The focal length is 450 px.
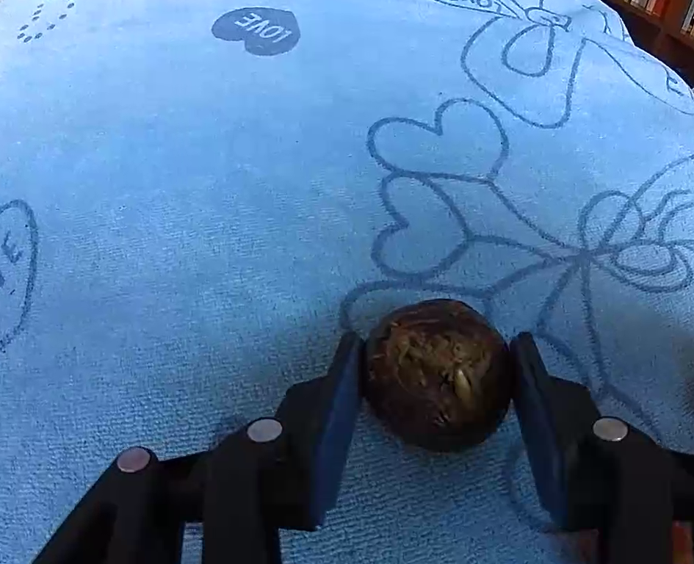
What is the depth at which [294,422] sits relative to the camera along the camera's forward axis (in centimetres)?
8.6

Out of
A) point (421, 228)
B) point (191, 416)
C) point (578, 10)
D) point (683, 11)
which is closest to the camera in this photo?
point (191, 416)

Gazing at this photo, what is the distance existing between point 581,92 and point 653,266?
14.5 centimetres

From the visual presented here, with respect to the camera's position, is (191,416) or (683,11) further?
(683,11)

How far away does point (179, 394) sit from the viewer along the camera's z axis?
0.130 meters

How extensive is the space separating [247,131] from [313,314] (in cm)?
10.4

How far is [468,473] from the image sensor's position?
120 millimetres

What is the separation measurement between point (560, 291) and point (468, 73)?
0.524ft

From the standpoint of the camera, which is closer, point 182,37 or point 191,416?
point 191,416

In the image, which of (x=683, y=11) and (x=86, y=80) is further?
(x=683, y=11)

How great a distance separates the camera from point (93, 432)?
119mm

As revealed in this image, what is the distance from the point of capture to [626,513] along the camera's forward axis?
51 mm

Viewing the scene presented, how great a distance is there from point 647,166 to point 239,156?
22.1 centimetres

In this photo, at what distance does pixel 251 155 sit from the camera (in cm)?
19.4

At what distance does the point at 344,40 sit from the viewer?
265 mm

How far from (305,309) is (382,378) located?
0.159 feet

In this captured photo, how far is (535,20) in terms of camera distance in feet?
1.088

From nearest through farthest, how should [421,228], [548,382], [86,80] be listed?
[548,382]
[421,228]
[86,80]

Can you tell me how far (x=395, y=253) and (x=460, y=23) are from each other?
0.766 ft

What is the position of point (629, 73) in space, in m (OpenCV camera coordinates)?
(0.214, -0.161, 0.272)

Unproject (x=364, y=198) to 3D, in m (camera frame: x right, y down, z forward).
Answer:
(0.007, -0.034, 0.181)

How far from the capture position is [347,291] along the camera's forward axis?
155 millimetres

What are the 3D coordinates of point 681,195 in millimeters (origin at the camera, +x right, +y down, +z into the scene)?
(185, -45, 199)
